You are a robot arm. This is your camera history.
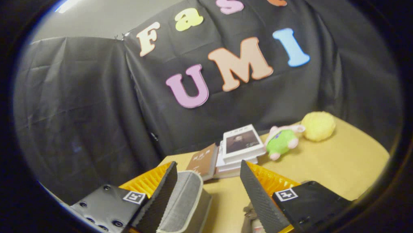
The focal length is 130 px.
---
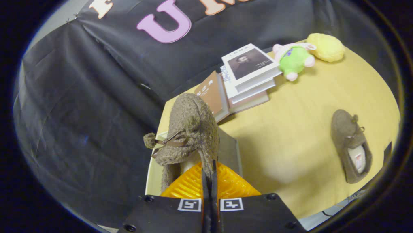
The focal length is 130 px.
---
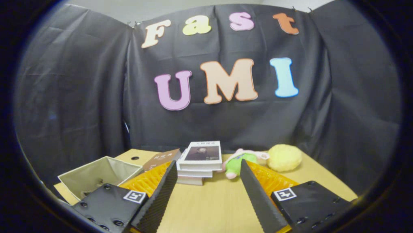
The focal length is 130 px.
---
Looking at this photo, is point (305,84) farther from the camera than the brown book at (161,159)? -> yes
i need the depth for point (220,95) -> ~34.2 in
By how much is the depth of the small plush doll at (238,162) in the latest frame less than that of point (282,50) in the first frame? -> 6.2 in
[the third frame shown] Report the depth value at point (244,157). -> ~19.3 in
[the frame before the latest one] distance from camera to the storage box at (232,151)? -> ~13.5 in
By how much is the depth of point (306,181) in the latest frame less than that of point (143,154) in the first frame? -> 23.6 in
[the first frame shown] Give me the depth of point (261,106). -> ~32.6 in
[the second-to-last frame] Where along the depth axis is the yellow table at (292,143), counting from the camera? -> ~11.7 in
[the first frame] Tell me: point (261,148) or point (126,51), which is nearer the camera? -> point (261,148)
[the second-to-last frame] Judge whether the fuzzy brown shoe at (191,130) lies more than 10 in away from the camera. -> no
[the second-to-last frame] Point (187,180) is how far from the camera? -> ~4.2 in
